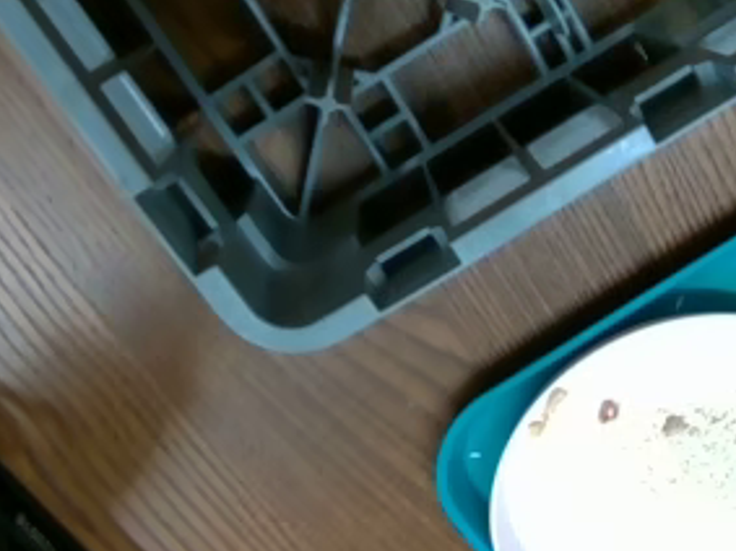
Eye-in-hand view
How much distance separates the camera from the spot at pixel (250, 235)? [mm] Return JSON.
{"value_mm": 292}
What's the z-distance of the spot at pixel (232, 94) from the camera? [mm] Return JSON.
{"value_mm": 321}
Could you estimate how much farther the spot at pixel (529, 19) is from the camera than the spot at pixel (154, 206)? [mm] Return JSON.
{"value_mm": 62}
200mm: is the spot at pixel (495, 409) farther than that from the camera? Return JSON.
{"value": true}
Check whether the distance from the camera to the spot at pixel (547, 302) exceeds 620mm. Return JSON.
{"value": false}
